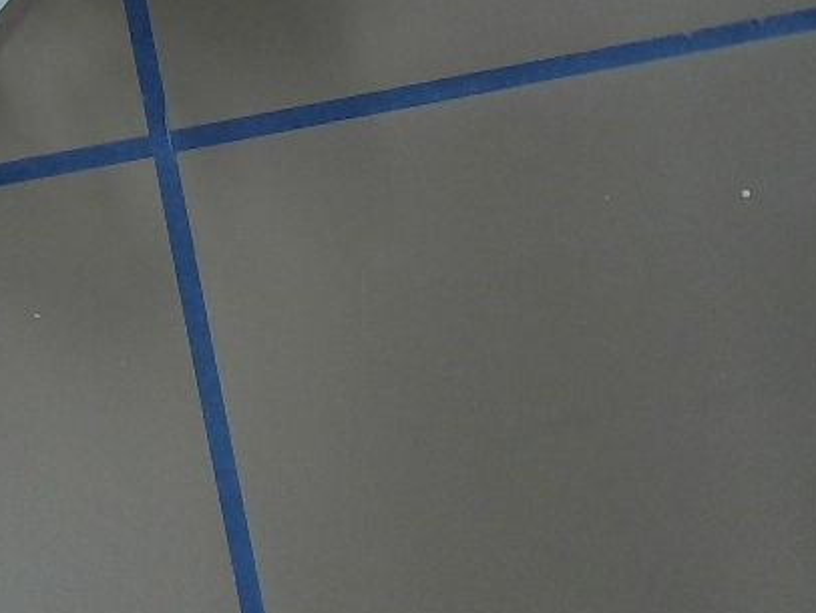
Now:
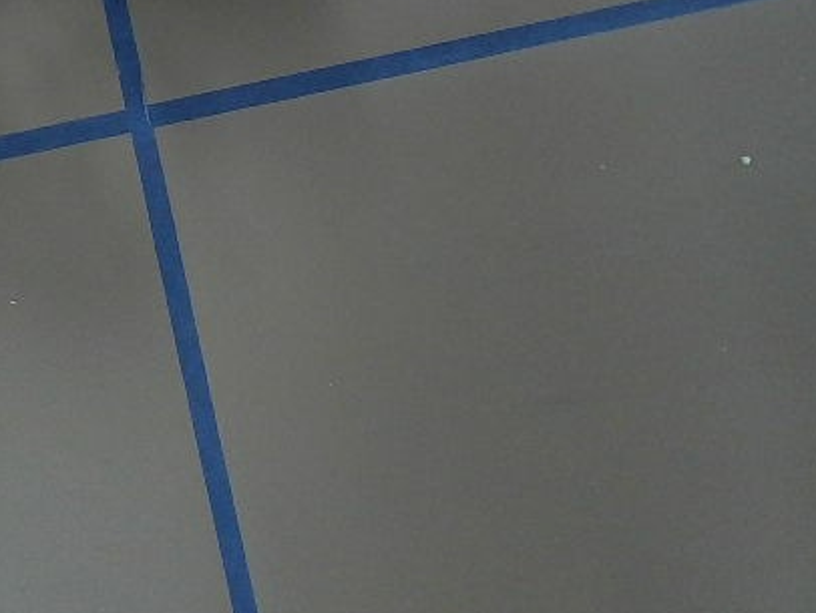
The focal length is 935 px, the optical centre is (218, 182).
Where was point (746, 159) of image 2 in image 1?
[746, 193]
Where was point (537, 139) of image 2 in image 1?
[543, 171]
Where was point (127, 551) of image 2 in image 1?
[141, 559]
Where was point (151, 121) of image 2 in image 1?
[173, 146]
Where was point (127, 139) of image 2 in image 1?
[150, 163]
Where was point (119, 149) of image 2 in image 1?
[142, 172]
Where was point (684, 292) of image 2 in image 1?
[683, 322]
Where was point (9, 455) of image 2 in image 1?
[30, 463]
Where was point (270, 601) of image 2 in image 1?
[277, 612]
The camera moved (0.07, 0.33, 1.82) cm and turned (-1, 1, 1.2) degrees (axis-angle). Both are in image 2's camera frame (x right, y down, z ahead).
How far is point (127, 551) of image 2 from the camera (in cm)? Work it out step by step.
In image 1: (141, 559)
Lens distortion: small
With the camera's turn undone = (141, 559) rotated by (1, -1, -1.2) degrees = (133, 542)
Parallax in y = 542 - 551 = -9 px, too small to triangulate
Estimated depth ~ 38.8 cm
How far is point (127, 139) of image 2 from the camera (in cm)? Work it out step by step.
In image 1: (150, 163)
Lens distortion: small
With the camera's turn undone = (150, 163) rotated by (1, -1, -1.2) degrees = (133, 148)
Parallax in y = 148 - 139 = 9 px, too small to triangulate
Estimated depth ~ 38.7 cm
